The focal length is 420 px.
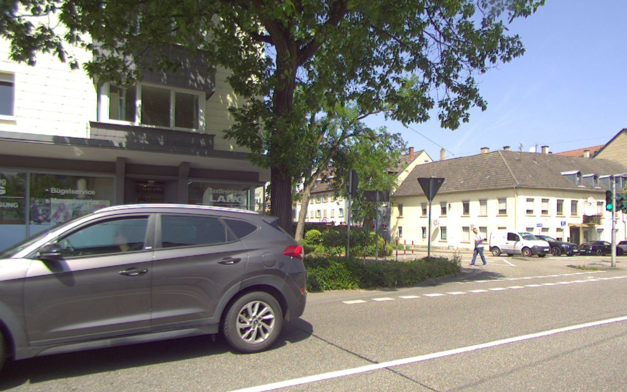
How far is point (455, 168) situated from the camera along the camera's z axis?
5163 cm

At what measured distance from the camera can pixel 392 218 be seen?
5946cm

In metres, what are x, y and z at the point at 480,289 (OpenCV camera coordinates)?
(3.81, 2.05, 9.42)

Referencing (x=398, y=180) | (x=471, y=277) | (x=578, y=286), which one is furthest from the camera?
(x=398, y=180)

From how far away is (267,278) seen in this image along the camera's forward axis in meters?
5.01

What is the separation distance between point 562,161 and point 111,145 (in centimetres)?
5087

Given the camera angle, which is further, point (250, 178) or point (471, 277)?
point (250, 178)

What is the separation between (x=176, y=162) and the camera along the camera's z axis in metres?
15.7

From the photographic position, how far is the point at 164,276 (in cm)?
442

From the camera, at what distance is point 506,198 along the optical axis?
4231 centimetres

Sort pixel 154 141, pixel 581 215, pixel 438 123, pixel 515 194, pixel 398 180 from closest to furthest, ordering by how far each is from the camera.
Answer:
pixel 438 123, pixel 154 141, pixel 515 194, pixel 581 215, pixel 398 180

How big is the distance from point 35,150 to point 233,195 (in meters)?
6.42

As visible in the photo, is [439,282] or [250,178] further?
[250,178]

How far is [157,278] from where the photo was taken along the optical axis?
442 cm

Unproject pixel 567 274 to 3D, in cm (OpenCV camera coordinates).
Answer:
(775, 230, 1254)

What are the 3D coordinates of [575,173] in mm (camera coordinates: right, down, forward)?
(28680, -2397, 45344)

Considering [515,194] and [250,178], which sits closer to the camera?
[250,178]

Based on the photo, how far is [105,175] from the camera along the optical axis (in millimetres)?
15759

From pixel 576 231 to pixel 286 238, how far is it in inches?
1903

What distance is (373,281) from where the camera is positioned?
10309 millimetres

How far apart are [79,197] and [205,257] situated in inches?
466

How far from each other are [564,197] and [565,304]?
42.5 metres

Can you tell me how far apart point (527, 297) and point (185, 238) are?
682cm
